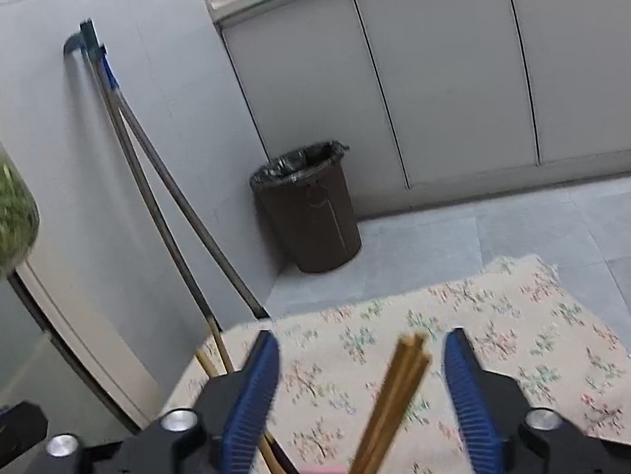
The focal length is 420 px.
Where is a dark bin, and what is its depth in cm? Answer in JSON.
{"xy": [301, 189], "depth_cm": 101.7}
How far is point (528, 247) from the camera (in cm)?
99.6
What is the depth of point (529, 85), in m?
1.023
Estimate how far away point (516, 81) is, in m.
1.021
